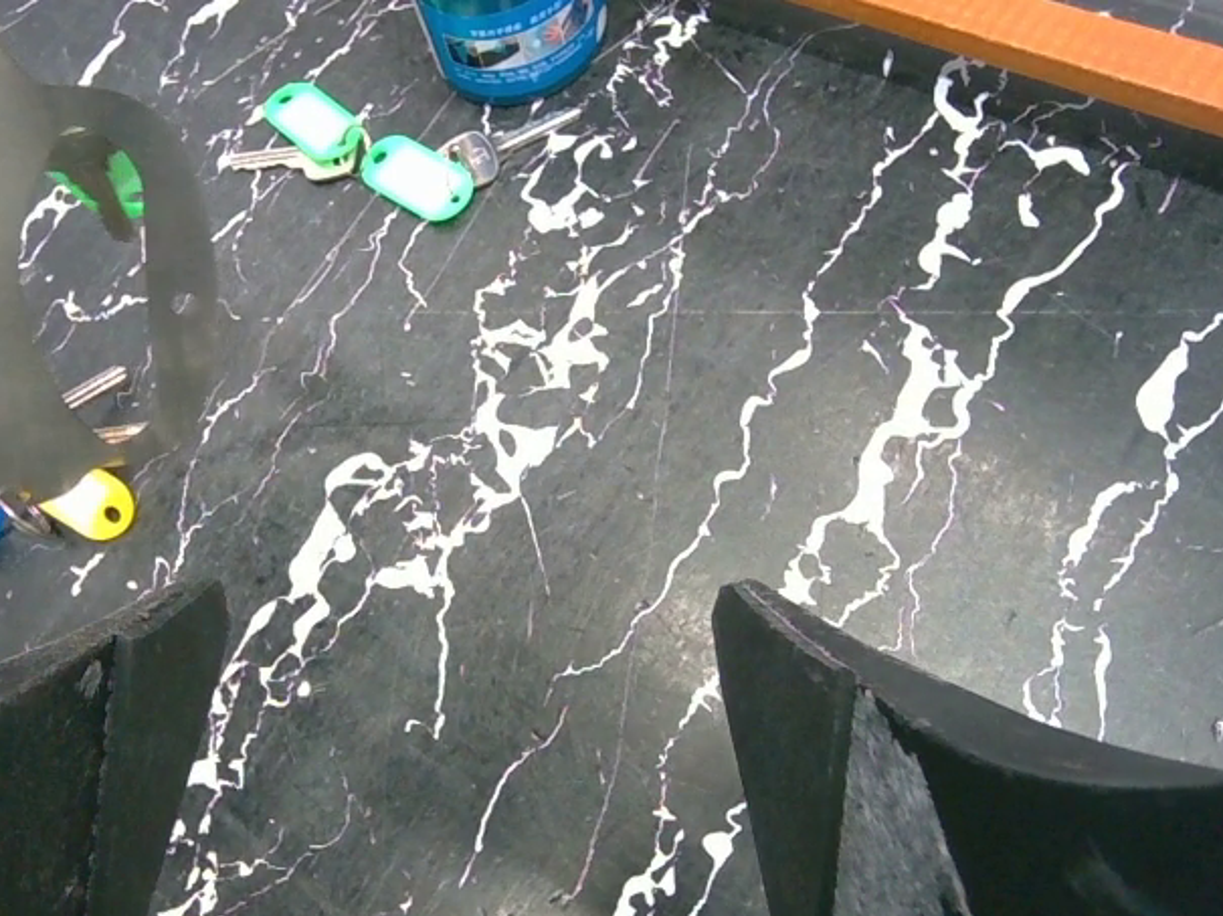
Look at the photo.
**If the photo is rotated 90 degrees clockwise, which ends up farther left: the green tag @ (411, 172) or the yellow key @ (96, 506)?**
the yellow key

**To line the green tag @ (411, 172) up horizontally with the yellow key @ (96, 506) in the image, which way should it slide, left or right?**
left

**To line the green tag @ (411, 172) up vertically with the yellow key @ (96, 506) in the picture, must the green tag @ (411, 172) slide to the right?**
no

